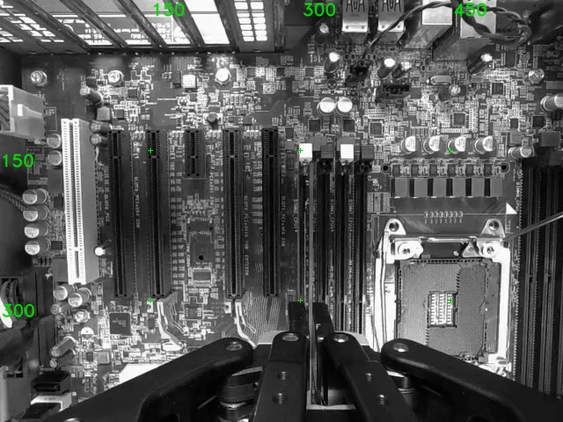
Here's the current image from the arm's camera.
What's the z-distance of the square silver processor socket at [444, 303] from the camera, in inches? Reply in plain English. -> 7.7 inches, roughly.
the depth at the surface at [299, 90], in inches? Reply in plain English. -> Roughly 7.4 inches from the viewpoint.
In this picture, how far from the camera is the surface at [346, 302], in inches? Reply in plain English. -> The depth is 7.6 inches.
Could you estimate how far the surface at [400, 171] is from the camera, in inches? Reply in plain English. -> Maybe 7.5 inches.
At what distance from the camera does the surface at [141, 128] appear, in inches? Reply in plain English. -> The depth is 7.5 inches.
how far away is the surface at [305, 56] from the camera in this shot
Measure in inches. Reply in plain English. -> Maybe 7.4 inches.
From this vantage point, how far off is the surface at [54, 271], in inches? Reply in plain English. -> About 7.4 inches from the camera.
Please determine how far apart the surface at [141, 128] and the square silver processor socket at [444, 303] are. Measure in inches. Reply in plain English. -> ~7.7 inches
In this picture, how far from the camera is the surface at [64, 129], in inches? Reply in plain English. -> It's about 6.9 inches away.
